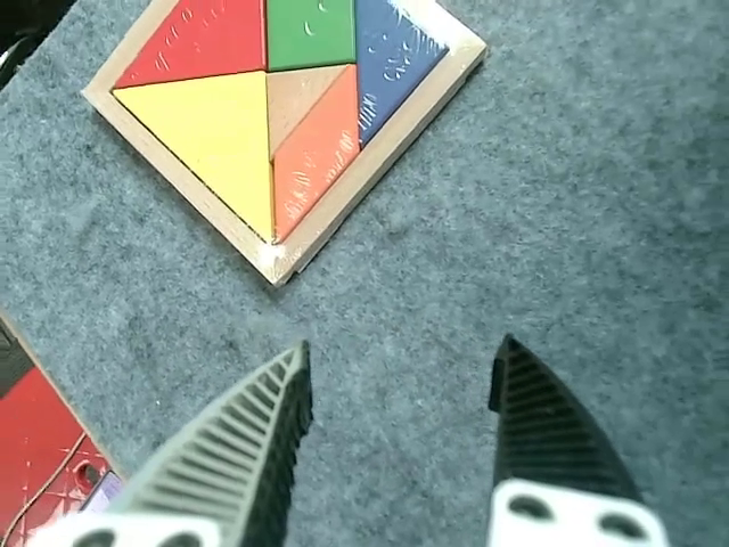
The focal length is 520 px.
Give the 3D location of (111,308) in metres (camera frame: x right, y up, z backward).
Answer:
(-0.115, -0.015, -0.244)

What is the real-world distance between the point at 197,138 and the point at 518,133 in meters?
0.14

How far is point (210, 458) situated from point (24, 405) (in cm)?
70.1

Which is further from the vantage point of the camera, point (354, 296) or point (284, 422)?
point (354, 296)

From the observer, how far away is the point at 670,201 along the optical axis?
195mm

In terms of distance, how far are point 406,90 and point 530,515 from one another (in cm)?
17.7

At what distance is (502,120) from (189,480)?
0.598 ft

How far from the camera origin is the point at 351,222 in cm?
22.3

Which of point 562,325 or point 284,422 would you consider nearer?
point 284,422

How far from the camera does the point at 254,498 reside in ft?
0.28

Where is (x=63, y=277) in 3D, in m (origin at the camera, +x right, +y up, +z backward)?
(-0.141, 0.000, -0.251)

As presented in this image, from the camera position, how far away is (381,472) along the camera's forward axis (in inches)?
8.38

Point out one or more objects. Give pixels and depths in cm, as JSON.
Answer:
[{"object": "tan wedge", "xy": [302, 98], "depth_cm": 22.2}]

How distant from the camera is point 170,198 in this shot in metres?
0.24

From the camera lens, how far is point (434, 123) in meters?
0.22

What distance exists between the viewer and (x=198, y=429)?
97mm

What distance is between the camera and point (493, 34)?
0.701ft
